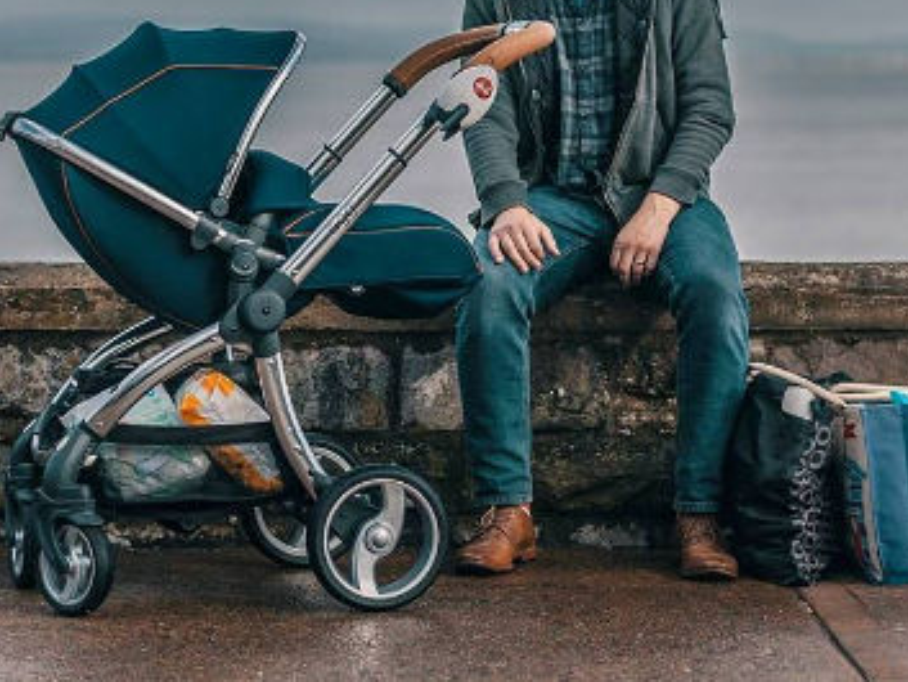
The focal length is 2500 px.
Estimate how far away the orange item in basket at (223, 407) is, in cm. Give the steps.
Endpoints: (191, 374), (279, 490)
Real size ≈ 29.1 cm
Size in pixels = √((279 - 191)² + (490 - 374)²) = 146 px
Depth = focal length × real size / size in pixels = 2500 × 29.1 / 146 = 498.3 cm
